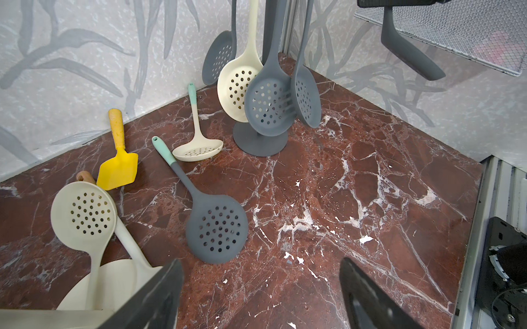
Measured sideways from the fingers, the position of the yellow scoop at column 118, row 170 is 28.2 cm to the left.
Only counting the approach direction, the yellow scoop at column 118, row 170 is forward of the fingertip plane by 25.5 cm.
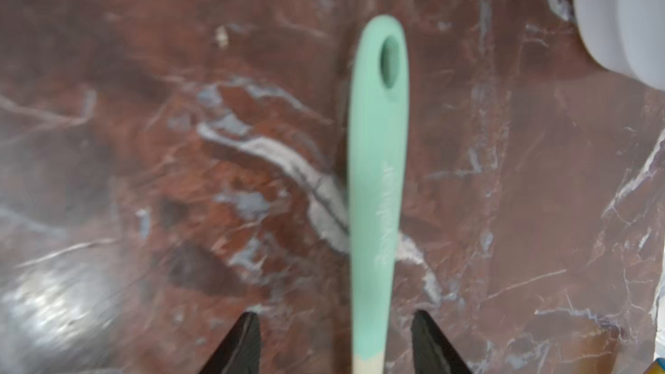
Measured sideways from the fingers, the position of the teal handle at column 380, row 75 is 1.3 cm to the right.
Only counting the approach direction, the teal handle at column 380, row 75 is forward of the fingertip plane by 3.2 cm.
